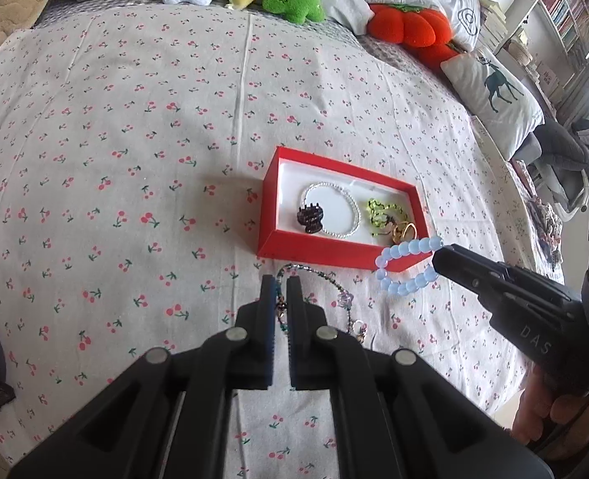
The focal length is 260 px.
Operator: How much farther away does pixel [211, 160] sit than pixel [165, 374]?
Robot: 0.19 metres
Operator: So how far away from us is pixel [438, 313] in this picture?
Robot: 0.29 metres
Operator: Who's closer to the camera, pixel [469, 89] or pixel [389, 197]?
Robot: Pixel [389, 197]
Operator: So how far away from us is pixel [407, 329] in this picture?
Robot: 0.26 metres
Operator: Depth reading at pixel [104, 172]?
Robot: 0.20 metres
